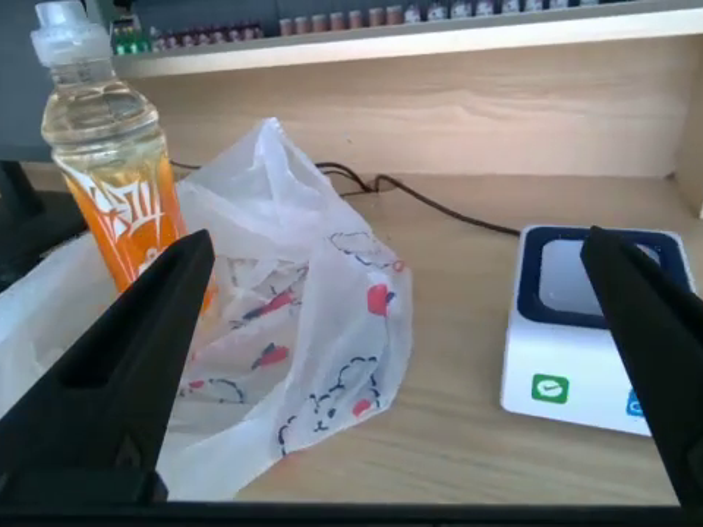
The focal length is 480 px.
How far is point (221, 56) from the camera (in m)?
0.492
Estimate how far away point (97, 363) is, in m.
0.079
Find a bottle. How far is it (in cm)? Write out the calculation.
Pixel: (101, 132)
Edges: (53, 161), (154, 110)
Span in pixels = √((154 − 53)² + (161 − 110)²) = 113 px
Actual span ≈ 6.4 cm
Depth = focal length × actual span ÷ span in pixels = 480 × 6.4 ÷ 113 = 27.2 cm
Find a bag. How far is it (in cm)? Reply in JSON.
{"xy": [295, 372], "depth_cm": 25.2}
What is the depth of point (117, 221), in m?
0.297
